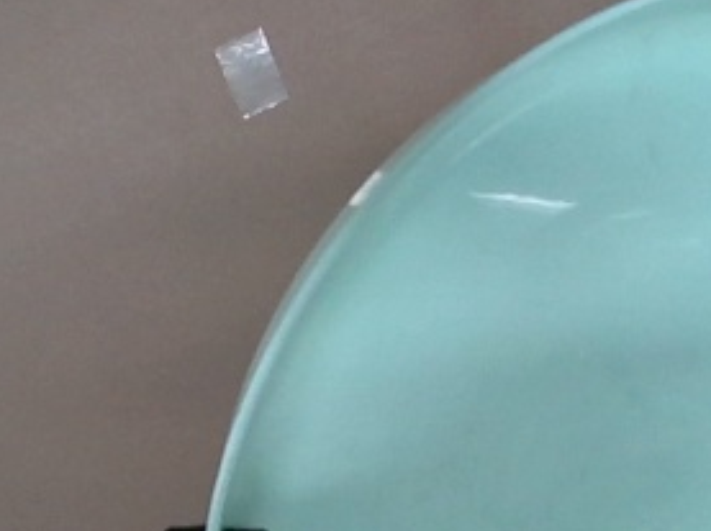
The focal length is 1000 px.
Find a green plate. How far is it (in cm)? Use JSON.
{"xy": [684, 404], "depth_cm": 18.3}
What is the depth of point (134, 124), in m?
0.411
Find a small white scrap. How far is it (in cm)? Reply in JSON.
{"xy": [252, 73], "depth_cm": 37.8}
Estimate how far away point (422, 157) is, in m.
0.147
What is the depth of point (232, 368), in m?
0.419
